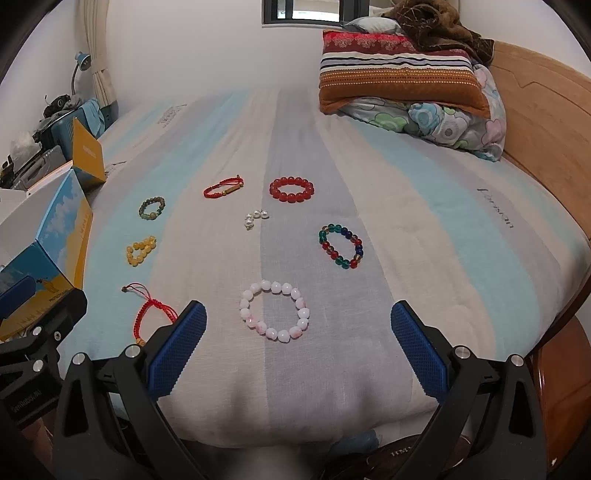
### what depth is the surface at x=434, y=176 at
It's 17.9 inches away.

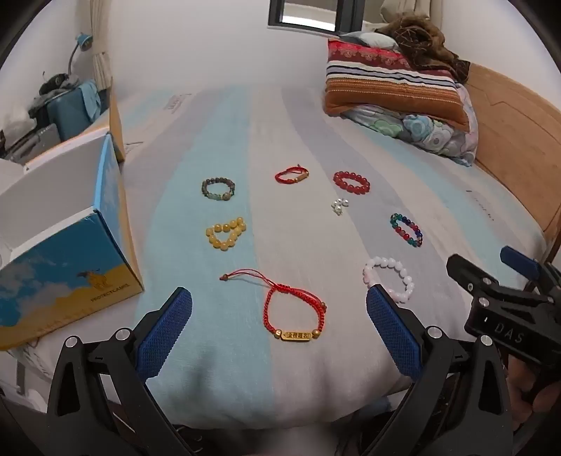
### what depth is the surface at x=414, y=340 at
It's 2.4 inches away.

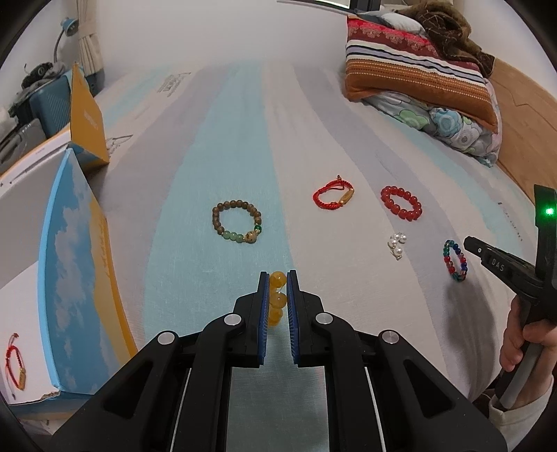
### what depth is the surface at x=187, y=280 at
It's 7.4 inches away.

